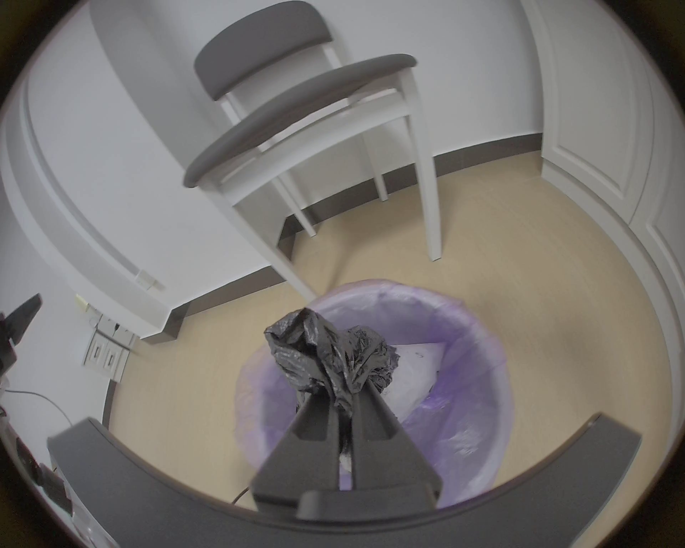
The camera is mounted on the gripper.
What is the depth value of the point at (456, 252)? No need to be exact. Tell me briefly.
Looks like 44 cm.
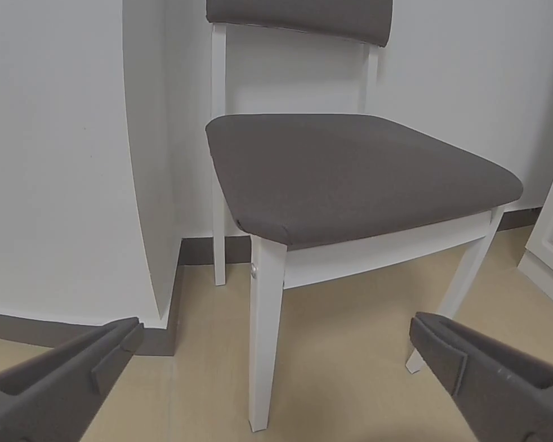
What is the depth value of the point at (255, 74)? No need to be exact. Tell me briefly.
Looks like 56 cm.
